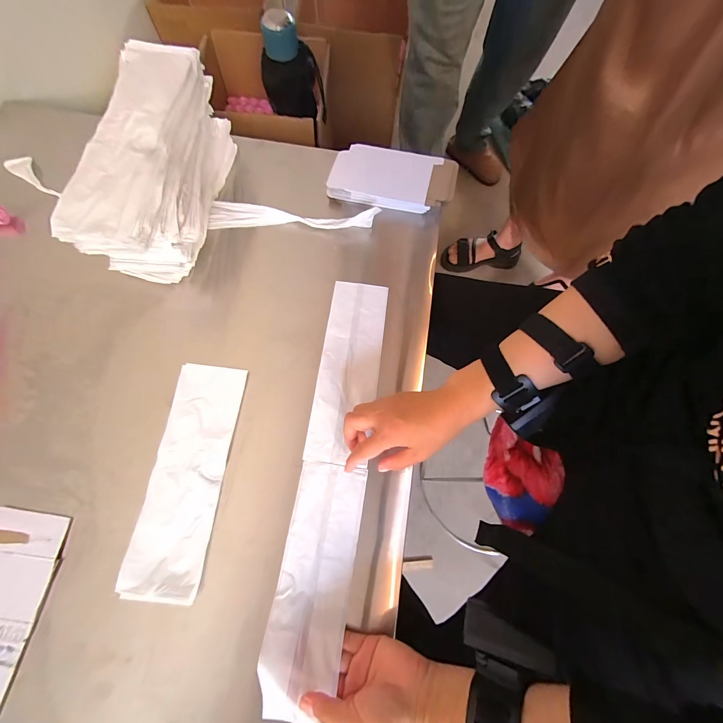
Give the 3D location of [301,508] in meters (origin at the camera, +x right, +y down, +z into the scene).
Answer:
(-0.069, 0.169, 0.363)

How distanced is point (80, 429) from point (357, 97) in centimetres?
117.8

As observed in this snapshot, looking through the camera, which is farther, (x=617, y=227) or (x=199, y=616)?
(x=617, y=227)

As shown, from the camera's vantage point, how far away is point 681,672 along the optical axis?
24.4cm

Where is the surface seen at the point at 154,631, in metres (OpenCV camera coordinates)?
(-0.211, 0.275, 0.322)

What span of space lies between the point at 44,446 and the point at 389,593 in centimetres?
43.9

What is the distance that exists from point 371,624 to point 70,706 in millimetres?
296

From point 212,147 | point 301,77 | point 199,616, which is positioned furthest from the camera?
point 301,77

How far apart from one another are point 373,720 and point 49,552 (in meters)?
0.374

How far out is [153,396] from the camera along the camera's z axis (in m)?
0.402

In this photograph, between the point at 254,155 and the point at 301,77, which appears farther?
the point at 301,77

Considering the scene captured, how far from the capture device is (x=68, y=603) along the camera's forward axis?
0.331m

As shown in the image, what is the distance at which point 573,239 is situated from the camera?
773 mm

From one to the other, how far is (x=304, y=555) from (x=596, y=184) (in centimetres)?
89.2

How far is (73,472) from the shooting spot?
374mm

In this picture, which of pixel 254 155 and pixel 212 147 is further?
pixel 254 155

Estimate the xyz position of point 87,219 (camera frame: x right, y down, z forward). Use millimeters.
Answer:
(-281, -146, 325)

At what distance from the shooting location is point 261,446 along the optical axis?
38.0 cm

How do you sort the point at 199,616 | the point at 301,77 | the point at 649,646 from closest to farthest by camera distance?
the point at 649,646 < the point at 199,616 < the point at 301,77

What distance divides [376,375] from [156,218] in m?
0.320

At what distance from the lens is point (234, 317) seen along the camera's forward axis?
0.435m

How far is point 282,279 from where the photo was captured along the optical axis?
1.518ft

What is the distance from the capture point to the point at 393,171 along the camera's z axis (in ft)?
1.680
